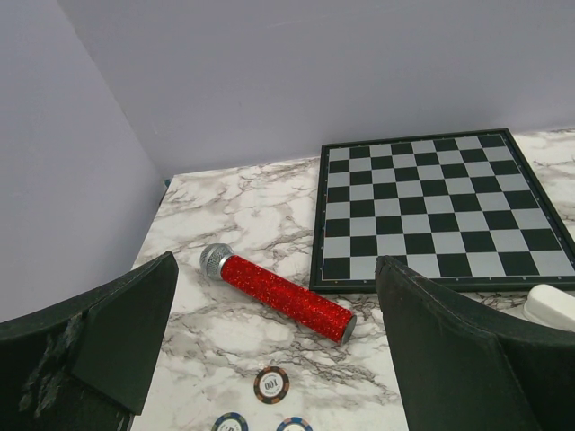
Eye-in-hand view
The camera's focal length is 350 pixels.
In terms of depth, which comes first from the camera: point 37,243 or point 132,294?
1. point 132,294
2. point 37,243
1.
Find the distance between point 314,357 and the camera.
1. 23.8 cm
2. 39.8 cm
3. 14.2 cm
2.
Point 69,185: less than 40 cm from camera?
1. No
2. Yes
1.
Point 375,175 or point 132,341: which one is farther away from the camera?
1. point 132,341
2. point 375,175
2.
